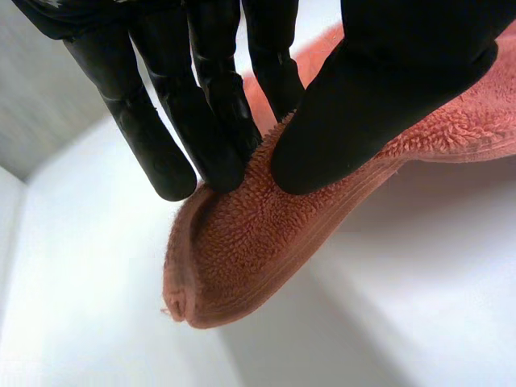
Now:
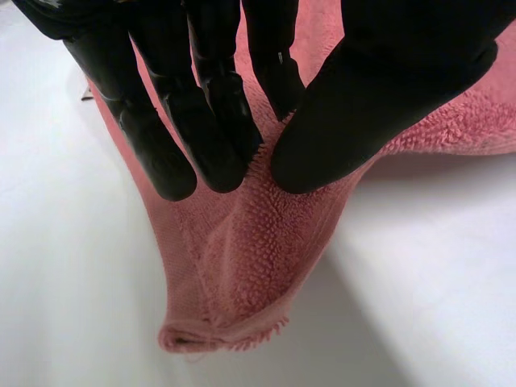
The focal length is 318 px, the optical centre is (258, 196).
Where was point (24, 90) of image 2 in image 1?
[90, 246]
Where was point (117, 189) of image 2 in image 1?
[213, 353]
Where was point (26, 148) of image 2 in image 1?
[104, 313]
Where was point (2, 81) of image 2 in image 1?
[67, 239]
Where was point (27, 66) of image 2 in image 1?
[87, 220]
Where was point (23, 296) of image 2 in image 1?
out of view
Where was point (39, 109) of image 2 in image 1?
[108, 265]
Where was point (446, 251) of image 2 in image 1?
out of view
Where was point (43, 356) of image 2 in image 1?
out of view
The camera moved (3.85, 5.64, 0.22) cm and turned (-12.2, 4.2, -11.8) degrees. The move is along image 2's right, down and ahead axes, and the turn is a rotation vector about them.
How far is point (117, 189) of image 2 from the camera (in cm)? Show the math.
Same point in image 1: (213, 353)
Lens distortion: small
With the camera's turn undone = (213, 353) rotated by (12.2, -4.2, 11.8) degrees = (170, 264)
Disparity in y = 264 − 189 = 75 px
Pixels from centre = 264 − 196 = 68 px
Depth = (focal length × move down − pixels from centre × move ahead) ÷ disparity = (318 × 5.64 − 68 × 0.22) ÷ 75 = (1793.52 − 14.96) ÷ 75 = 1778.56 ÷ 75 = 23.7 cm
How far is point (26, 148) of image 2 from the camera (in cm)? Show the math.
Same point in image 1: (104, 313)
Lens distortion: small
With the camera's turn undone = (104, 313) rotated by (12.2, -4.2, 11.8) degrees = (68, 209)
Disparity in y = 209 − 148 = 61 px
Pixels from centre = 209 − 196 = 13 px
Depth = (focal length × move down − pixels from centre × move ahead) ÷ disparity = (318 × 5.64 − 13 × 0.22) ÷ 61 = (1793.52 − 2.86) ÷ 61 = 1790.66 ÷ 61 = 29.4 cm
